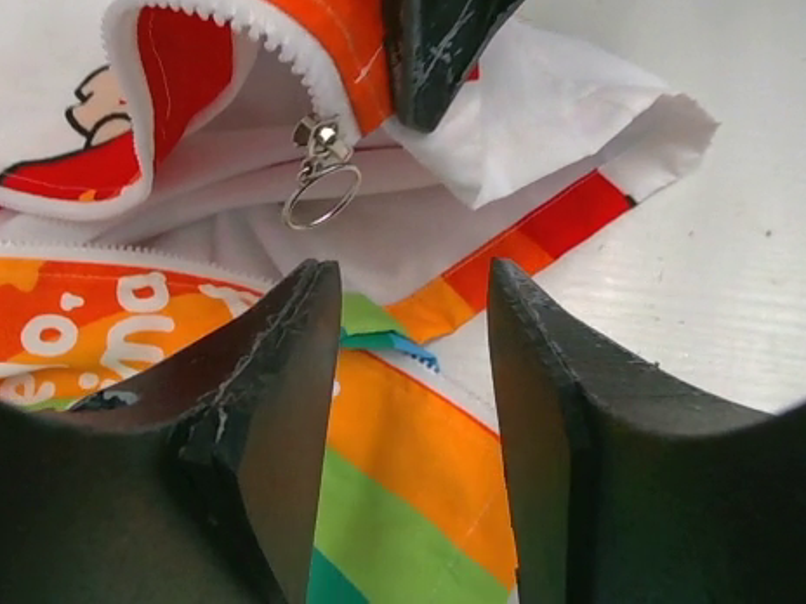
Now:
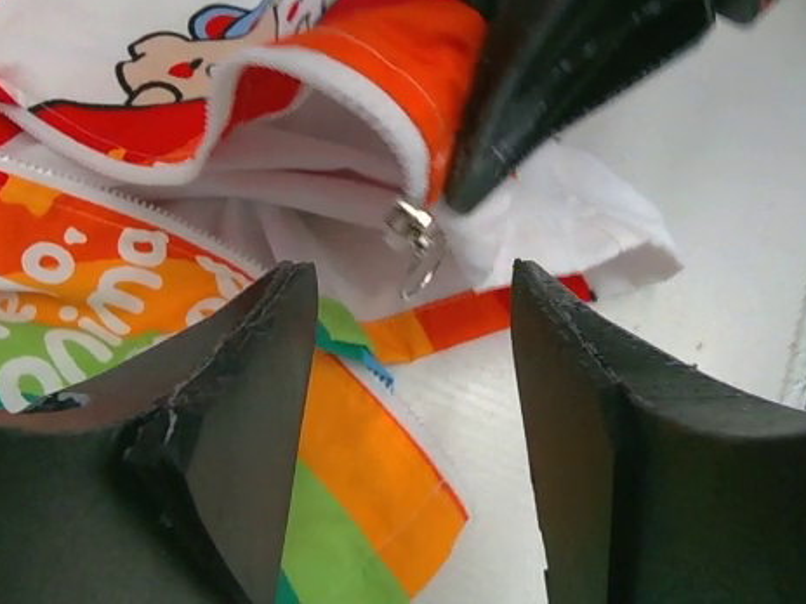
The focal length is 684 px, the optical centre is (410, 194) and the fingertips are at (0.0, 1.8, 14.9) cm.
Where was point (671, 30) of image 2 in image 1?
out of view
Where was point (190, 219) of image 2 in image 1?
[182, 252]
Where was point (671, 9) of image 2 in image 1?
out of view
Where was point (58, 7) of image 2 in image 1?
out of view
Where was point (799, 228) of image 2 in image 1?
out of view
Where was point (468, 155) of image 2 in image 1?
[403, 62]
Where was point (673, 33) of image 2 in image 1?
out of view
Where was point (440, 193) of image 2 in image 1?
[384, 113]
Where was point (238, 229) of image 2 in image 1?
[236, 250]
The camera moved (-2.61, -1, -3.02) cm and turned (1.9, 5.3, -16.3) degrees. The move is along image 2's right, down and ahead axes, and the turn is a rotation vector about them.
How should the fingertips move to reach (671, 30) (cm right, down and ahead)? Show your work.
In image 1: out of view, so can't triangulate
Depth: about 16.6 cm
Right of the camera = (x - centre x) * depth / focal length = (671 - 410) * 16.6 / 684 = 6.3 cm
Down from the camera = (y - centre y) * depth / focal length = (30 - 194) * 16.6 / 684 = -4.0 cm
From the fingertips = (right, down, depth) - fingertips = (6.3, -4.0, 16.6) - (0.0, 1.8, 14.9) = (6.3, -5.8, 1.7) cm
Is that point where the fingertips would close? no
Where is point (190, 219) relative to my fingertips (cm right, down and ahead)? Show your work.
In image 1: (182, 252)
Lens distortion: small
With the camera's turn undone = (182, 252) rotated by (-1.9, -5.3, 16.3) degrees = (99, 199)
Shift in x = 99 - 190 = -91 px
Pixels from centre = 99 - 410 = -311 px
Depth = (focal length * move right - pixels from centre * move ahead) / shift = (684 * (-2.61) - (-311) * (-3.02)) / (-91) = (-1785.24 - 939.22) / (-91) = -2724.46 / (-91) = 29.9 cm
Right of the camera = (x - centre x) * depth / focal length = (190 - 410) * 29.9 / 684 = -9.6 cm
Down from the camera = (y - centre y) * depth / focal length = (219 - 194) * 29.9 / 684 = 1.1 cm
From the fingertips = (right, down, depth) - fingertips = (-9.6, 1.1, 29.9) - (0.0, 1.8, 14.9) = (-9.6, -0.7, 15.0) cm
Is that point where the fingertips would close? no
